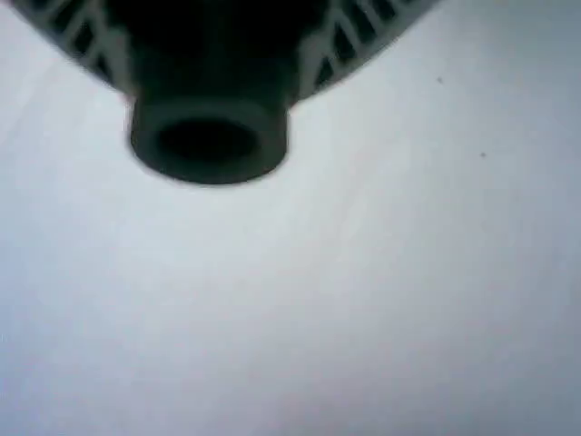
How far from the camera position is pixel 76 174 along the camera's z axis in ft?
0.789

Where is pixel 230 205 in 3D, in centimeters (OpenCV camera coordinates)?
(-3.3, -0.3, 24.5)

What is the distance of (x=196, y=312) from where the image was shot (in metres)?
0.248

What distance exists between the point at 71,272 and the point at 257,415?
0.141 m

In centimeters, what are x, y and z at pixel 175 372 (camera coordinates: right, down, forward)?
(-6.6, 9.7, 25.0)

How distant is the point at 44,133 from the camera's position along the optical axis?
0.783 feet

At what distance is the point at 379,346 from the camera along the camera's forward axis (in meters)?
0.254

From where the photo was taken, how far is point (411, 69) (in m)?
0.240

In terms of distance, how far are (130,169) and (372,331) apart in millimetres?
175

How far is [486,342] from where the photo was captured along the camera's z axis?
0.842ft

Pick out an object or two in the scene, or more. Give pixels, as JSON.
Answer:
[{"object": "black sleeve", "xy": [210, 144]}]

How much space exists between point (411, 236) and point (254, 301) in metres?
0.102

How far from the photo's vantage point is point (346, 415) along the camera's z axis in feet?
0.839

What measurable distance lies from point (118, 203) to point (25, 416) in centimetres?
14.0

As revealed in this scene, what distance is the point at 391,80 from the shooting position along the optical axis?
0.240 metres
